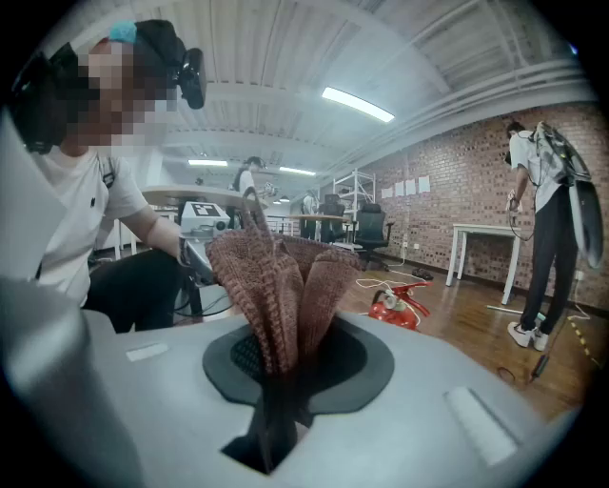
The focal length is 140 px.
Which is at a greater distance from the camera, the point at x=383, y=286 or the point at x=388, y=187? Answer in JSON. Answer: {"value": "point at x=388, y=187"}
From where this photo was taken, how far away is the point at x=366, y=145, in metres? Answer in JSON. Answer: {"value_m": 2.62}
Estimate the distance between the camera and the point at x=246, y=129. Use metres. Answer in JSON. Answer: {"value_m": 2.69}
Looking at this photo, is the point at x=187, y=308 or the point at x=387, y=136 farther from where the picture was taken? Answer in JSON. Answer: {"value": "point at x=387, y=136"}
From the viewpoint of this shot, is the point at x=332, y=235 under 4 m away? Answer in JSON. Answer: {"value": true}
